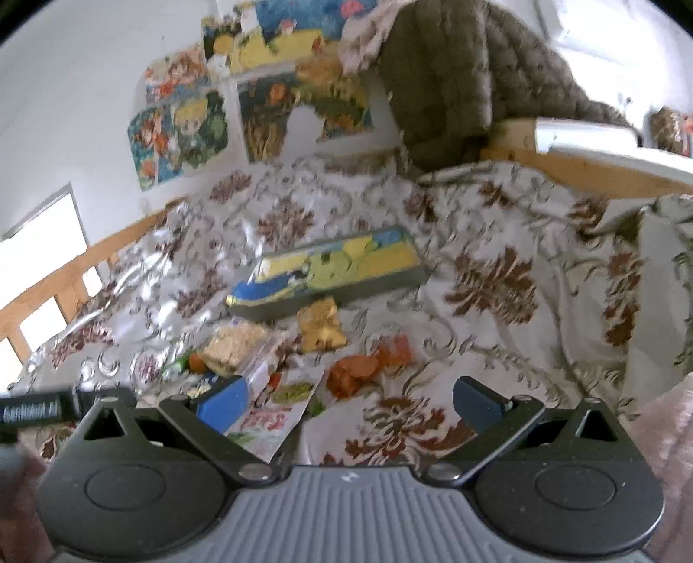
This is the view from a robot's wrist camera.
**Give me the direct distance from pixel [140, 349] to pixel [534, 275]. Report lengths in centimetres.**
59.5 cm

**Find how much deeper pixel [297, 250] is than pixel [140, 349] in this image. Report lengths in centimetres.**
32.9 cm

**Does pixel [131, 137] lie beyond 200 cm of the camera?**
no

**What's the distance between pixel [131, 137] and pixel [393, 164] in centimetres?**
119.6 cm

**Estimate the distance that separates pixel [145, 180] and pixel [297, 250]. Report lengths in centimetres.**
102.9 cm

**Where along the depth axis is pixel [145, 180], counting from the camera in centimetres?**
119.0 cm

